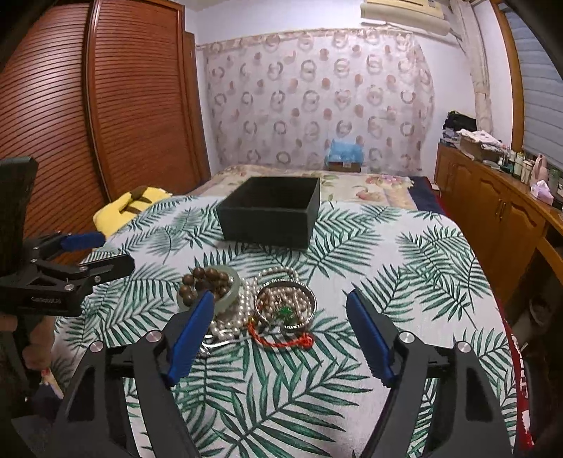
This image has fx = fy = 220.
Which would the camera see as farther away: the spot at (429, 200) or the spot at (272, 283)? The spot at (429, 200).
What's the camera depth reading for the spot at (339, 131) (millimetres)? Roughly is fine. 1870 mm.
Need depth of the spot at (240, 351) from the camera. (in millimetres) Roughly is fine. 172 mm.
From the camera's point of view, is the spot at (426, 124) or the spot at (281, 260) farther away? The spot at (426, 124).
How far away from the viewer does the spot at (215, 97) sit (millimetres)? Roughly is fine. 1903 mm.
Measure the straight-line distance from the spot at (240, 351) to the spot at (429, 200). (in millimetres) Roughly is fine. 1214 mm.
